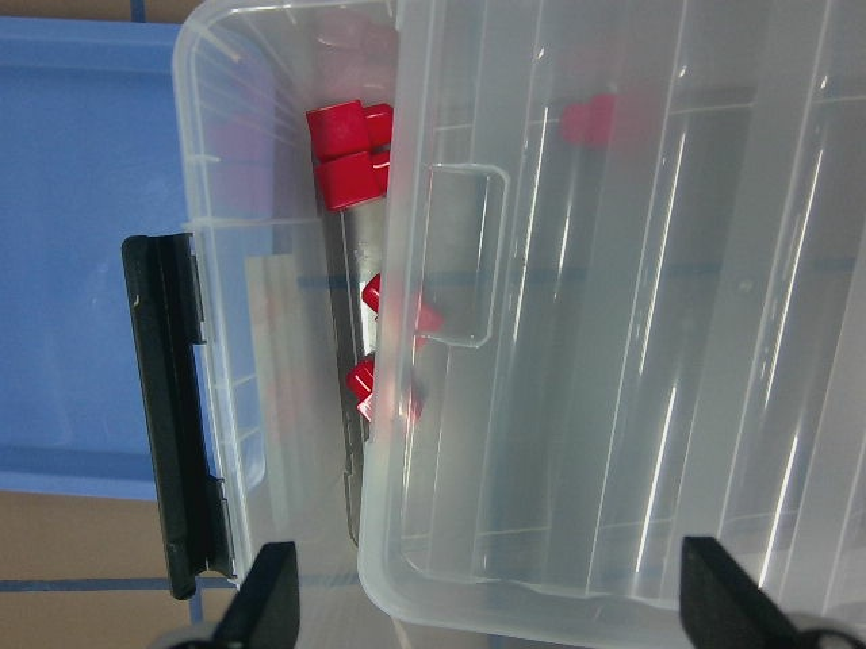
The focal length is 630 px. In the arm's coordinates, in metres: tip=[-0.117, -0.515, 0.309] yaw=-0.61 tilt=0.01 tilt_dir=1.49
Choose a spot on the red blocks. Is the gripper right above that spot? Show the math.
Red blocks: at (351, 131)
Where the gripper would land: (458, 361)
Offset right in the picture ≈ -0.067 m
Offset up in the picture ≈ 0.159 m
Picture right, in the arm's axes = (cos(yaw), sin(yaw)) = (cos(-0.61), sin(-0.61)) = (0.820, -0.573)
Picture up, in the arm's axes = (-sin(yaw), cos(yaw)) = (0.573, 0.820)
Move = offset right * picture right + offset up * picture up = -0.067 * (0.820, -0.573) + 0.159 * (0.573, 0.820) = (0.036, 0.169) m
Goal = tip + move = (-0.117, -0.515) + (0.036, 0.169) = (-0.081, -0.346) m
Length of the move = sqrt(0.036^2 + 0.169^2) = 0.173 m
Lined up (within 0.02 m)? 0.173 >= 0.02, so no
